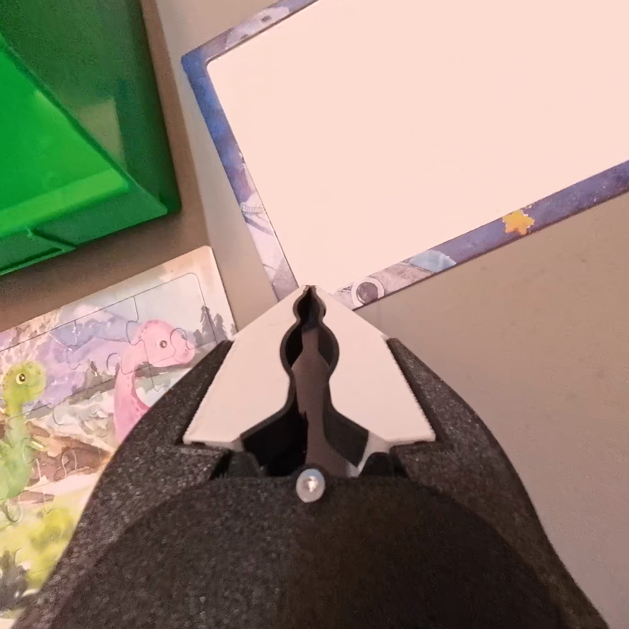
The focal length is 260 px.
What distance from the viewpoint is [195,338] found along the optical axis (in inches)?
6.37

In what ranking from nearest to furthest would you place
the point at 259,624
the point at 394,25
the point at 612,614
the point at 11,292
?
the point at 259,624 < the point at 612,614 < the point at 394,25 < the point at 11,292

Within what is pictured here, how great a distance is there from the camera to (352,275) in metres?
0.153

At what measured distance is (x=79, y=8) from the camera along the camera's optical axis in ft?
0.388

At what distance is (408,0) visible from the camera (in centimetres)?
16.6

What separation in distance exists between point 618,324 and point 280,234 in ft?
0.594

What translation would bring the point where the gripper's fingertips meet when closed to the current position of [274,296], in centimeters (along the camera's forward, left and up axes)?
(0.6, 2.4, -0.4)

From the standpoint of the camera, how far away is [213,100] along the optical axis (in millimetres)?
181

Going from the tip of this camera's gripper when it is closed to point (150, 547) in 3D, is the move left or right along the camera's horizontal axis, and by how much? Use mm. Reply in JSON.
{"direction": "left", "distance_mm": 27}

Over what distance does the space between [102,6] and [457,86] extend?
0.655ft

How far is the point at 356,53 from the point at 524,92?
0.335ft

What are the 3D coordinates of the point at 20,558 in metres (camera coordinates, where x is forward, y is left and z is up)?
(0.161, 0.179, -0.148)

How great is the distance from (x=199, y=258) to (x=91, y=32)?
11.0 cm

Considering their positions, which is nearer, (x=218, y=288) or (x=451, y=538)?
(x=451, y=538)

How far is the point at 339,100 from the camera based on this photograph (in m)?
0.166

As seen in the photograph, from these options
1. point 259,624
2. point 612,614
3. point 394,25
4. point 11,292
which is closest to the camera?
point 259,624

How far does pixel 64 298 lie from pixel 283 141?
0.595 feet

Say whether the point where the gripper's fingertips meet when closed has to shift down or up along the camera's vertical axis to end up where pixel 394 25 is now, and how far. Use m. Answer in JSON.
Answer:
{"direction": "up", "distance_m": 0.168}

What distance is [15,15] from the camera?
83 millimetres

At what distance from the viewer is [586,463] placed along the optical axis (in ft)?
0.409

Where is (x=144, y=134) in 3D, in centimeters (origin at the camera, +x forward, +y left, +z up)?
(14.8, 9.6, 10.1)

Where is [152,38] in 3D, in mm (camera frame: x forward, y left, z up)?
(196, 120, 204)

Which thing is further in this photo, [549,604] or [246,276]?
[246,276]

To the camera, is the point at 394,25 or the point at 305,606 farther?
the point at 394,25

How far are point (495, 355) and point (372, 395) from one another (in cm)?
9.9

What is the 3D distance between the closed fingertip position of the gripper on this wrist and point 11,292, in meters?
0.218

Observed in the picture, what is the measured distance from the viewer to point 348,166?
0.160 meters
